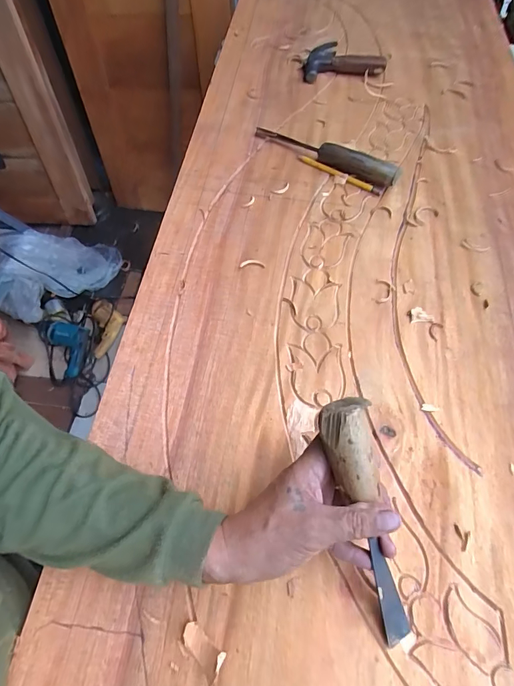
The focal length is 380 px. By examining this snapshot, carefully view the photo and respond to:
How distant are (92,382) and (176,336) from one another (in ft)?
3.77

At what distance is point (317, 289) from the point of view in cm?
49.3

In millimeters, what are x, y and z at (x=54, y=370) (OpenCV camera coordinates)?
(-765, 104, 1430)

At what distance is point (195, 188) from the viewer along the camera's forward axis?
57.7cm

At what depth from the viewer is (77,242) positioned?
151.3 centimetres

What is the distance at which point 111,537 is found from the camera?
0.29 metres

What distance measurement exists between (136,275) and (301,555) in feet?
5.08

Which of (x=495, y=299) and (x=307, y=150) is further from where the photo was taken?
(x=307, y=150)

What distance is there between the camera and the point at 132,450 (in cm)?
39.4

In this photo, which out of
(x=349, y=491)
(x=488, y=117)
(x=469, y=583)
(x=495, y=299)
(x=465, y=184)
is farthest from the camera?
(x=488, y=117)

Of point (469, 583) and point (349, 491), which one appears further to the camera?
point (469, 583)

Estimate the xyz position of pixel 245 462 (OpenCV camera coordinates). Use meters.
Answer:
(-0.012, 0.122, 0.388)

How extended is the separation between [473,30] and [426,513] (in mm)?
955

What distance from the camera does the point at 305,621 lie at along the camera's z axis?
32.7 cm

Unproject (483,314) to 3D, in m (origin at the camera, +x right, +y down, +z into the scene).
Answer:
(0.282, -0.035, 0.471)

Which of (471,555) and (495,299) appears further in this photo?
(495,299)

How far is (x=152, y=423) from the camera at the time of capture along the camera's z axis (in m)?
0.41

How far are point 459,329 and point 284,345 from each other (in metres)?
0.21

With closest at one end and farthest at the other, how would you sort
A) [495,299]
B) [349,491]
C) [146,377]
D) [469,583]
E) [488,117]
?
1. [349,491]
2. [469,583]
3. [146,377]
4. [495,299]
5. [488,117]

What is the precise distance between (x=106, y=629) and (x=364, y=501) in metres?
0.24

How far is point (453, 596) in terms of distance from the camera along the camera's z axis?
33.5 cm

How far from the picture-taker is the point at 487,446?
0.40 meters

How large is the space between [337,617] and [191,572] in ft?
0.47
